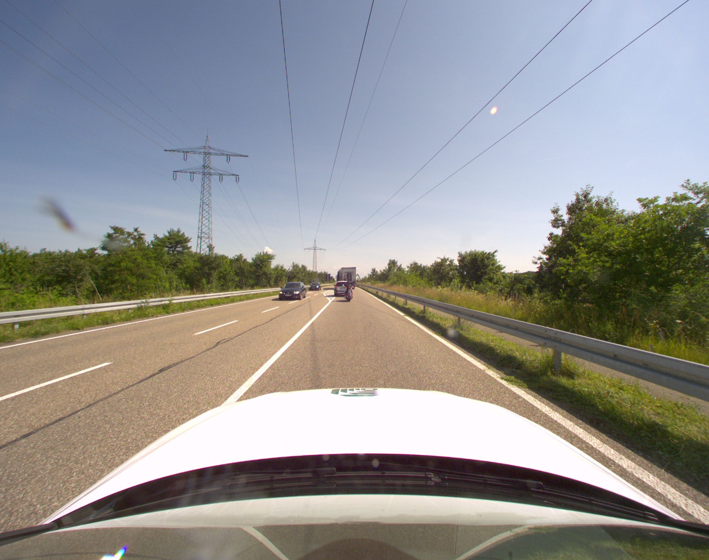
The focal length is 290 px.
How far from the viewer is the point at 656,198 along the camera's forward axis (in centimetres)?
774

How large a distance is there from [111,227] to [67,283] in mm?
4884

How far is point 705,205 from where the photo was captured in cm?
739

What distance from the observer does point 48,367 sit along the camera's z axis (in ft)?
17.0

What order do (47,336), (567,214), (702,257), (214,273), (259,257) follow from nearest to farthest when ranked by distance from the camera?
(702,257)
(47,336)
(567,214)
(214,273)
(259,257)

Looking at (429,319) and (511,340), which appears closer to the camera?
(511,340)

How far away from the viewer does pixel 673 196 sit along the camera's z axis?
9307 millimetres

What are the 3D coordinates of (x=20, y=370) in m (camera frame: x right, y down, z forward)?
(-5.93, 1.59, 5.00)

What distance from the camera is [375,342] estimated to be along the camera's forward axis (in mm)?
6929

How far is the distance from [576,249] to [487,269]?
20.0 m

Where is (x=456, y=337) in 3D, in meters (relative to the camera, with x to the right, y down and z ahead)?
(2.56, 1.43, 7.27)

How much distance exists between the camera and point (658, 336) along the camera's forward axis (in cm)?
653

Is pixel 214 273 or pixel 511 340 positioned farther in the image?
pixel 214 273

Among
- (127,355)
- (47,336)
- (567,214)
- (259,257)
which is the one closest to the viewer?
(127,355)

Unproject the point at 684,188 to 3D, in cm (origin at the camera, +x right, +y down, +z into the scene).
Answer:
(976, -268, 864)

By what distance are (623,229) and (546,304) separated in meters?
3.53

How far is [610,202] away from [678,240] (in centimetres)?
1224

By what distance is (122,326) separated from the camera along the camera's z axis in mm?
9839

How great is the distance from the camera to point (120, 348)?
21.7 ft

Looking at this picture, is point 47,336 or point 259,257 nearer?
point 47,336

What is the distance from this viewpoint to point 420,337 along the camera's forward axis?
298 inches

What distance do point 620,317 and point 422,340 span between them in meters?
5.61

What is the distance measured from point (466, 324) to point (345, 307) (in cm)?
868
